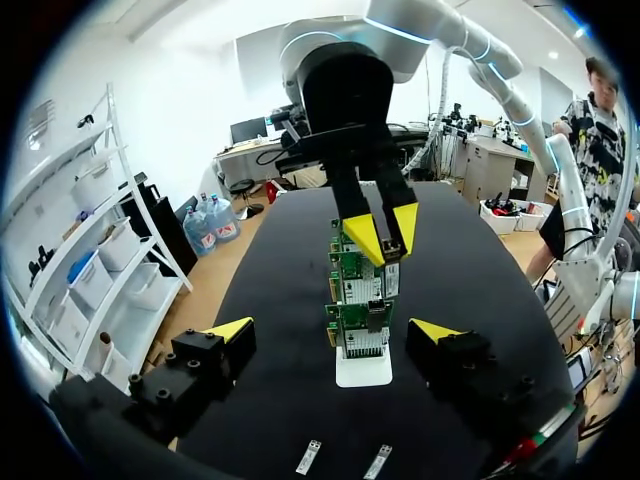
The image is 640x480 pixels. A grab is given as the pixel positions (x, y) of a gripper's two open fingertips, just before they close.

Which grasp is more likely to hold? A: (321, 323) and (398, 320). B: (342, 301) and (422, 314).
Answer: A

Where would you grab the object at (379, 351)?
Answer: [[317, 326], [402, 313]]

